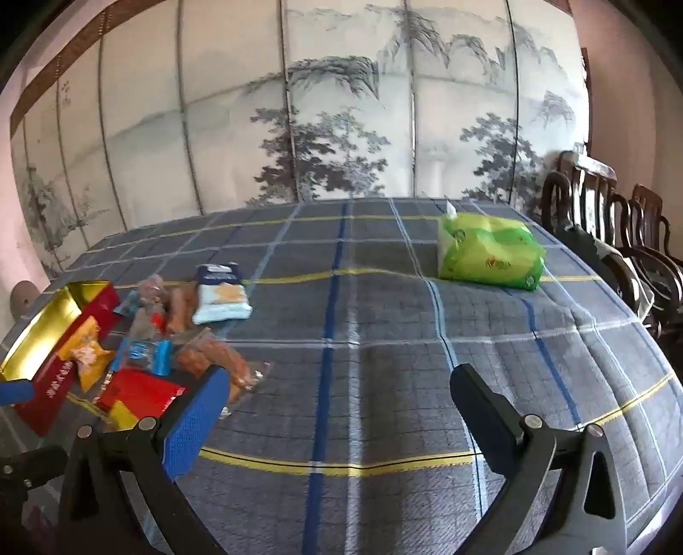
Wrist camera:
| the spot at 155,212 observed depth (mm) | 1046 |
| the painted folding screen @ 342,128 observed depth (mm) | 865 |
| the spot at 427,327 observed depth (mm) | 220 |
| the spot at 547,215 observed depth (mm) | 935 |
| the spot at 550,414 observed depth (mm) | 133 |
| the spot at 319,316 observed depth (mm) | 248 |
